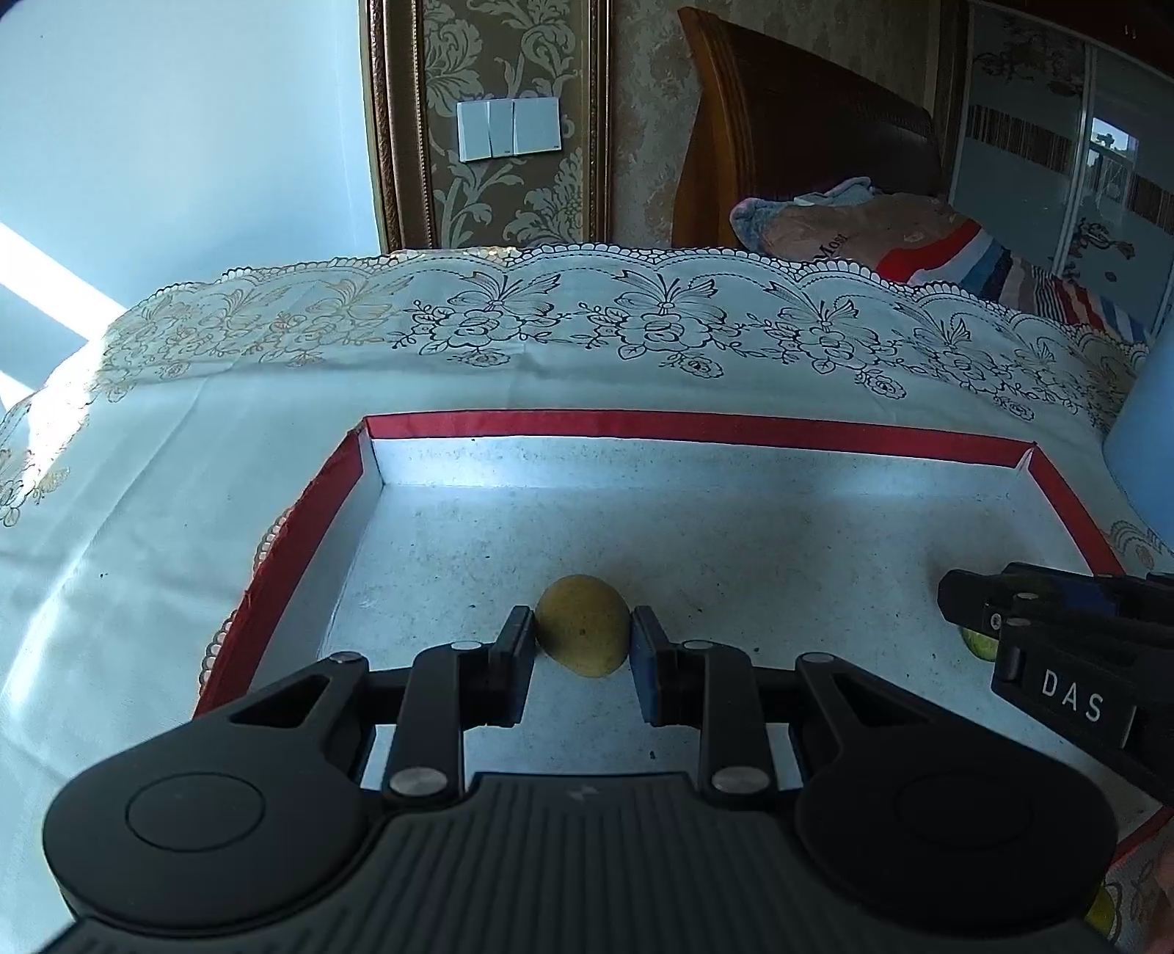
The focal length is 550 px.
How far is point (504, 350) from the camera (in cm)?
31.9
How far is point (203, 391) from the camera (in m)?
0.29
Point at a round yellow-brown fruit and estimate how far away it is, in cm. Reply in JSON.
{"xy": [584, 624], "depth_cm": 14.5}
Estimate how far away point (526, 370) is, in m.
0.30
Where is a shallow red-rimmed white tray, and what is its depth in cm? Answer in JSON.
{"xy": [683, 428], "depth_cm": 21.3}
